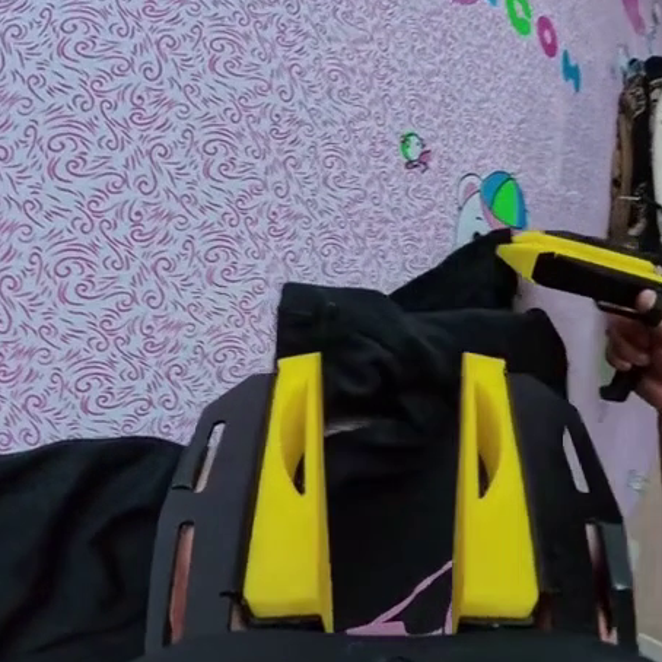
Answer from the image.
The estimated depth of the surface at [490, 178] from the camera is 26.8 cm.
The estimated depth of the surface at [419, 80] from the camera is 20.9 cm.
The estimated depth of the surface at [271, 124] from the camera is 16.6 cm.
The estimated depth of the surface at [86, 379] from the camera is 14.2 cm.
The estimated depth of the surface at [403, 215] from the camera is 22.4 cm.
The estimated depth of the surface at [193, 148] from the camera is 15.0 cm.
